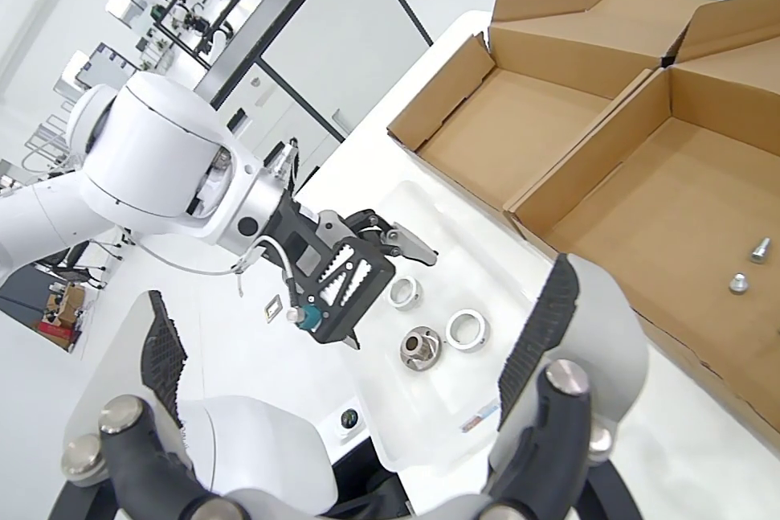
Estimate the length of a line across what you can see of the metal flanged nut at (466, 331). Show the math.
Physical size ≈ 5.1 cm
Edge pixels: (460, 350), (473, 310)
Apparent size = √((473 - 460)² + (350 - 310)²) = 42 px
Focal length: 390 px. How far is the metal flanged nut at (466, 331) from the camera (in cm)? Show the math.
Distance = focal length × physical size / apparent size = 390 × 5.1 / 42 = 47.4 cm
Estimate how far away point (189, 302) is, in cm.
300.3
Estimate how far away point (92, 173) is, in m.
0.261
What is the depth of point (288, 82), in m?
0.978
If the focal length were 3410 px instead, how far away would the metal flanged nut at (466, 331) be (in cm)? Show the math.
Distance = focal length × physical size / apparent size = 3410 × 5.1 / 42 = 414.1 cm
